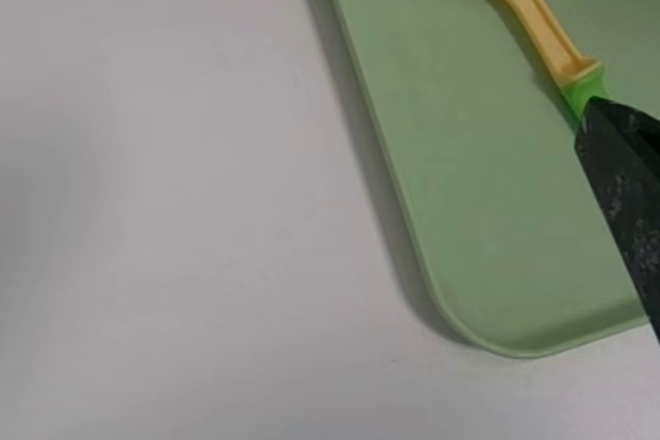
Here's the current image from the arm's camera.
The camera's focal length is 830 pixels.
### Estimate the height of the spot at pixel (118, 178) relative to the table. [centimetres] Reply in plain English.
Measured up from the table, the spot at pixel (118, 178) is at 0.0 cm.

